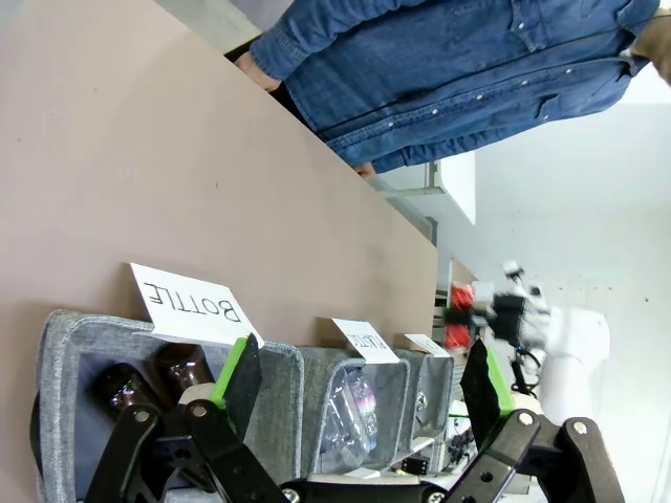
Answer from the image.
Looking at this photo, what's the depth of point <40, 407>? 8.7 in
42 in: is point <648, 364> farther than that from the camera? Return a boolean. true
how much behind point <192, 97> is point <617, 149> 79.5 in
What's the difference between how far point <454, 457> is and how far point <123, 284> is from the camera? 64.8 in
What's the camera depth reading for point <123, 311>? 13.5 in
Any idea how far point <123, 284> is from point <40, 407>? 6.1 in
